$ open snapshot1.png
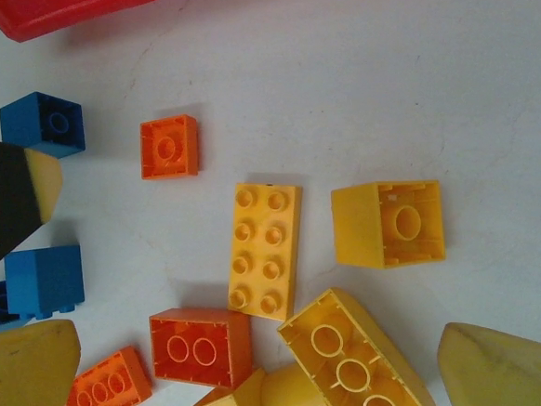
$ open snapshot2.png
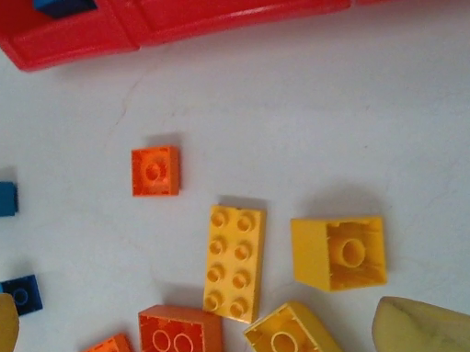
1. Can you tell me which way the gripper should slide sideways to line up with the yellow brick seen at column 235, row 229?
right
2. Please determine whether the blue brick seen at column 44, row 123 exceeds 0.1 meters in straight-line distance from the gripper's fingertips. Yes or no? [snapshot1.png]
yes
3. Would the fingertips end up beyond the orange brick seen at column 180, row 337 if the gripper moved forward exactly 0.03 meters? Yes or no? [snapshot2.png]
no
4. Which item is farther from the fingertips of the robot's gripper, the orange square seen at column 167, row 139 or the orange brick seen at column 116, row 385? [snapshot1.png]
the orange brick
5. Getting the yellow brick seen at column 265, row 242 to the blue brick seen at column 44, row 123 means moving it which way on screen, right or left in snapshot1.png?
left
